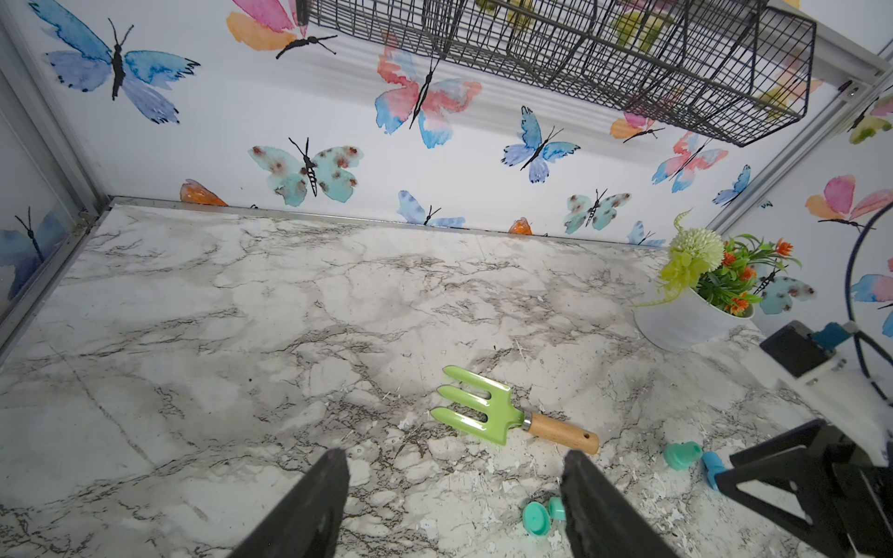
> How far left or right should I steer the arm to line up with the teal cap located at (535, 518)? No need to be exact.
I'd say 8 centimeters to the right.
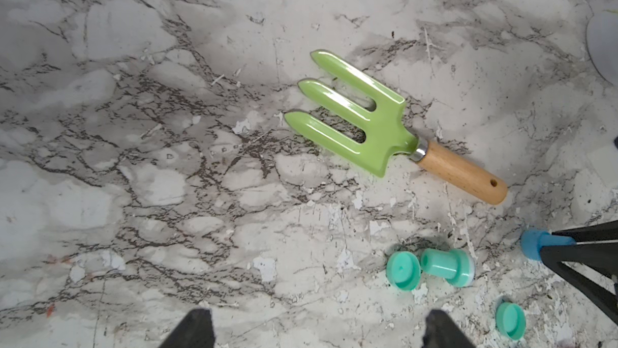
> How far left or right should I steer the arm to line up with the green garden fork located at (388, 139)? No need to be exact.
I'd say 6 centimeters to the right.
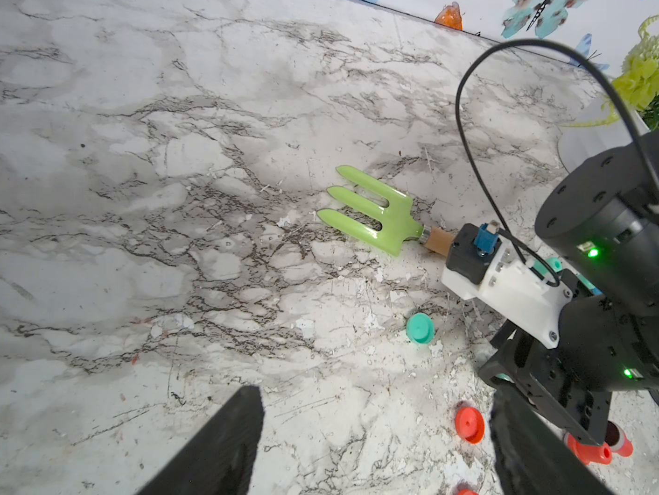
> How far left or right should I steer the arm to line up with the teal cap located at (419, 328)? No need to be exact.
I'd say 4 centimeters to the right.
